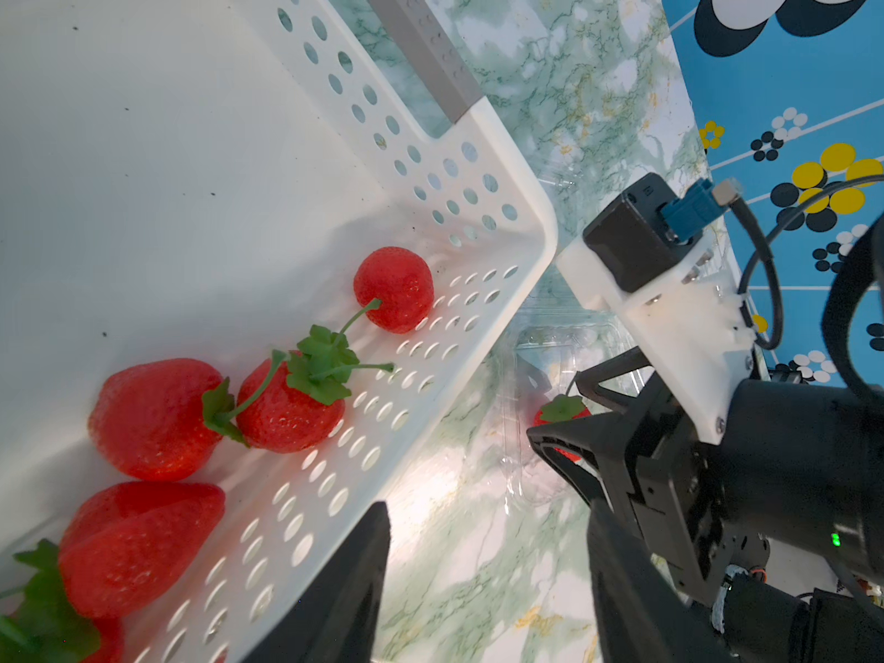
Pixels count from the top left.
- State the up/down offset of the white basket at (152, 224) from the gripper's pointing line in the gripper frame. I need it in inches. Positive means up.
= 2.0
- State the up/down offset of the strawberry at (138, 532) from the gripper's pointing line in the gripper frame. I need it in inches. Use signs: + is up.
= -1.0
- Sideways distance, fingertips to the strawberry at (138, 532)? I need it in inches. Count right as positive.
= -4.4
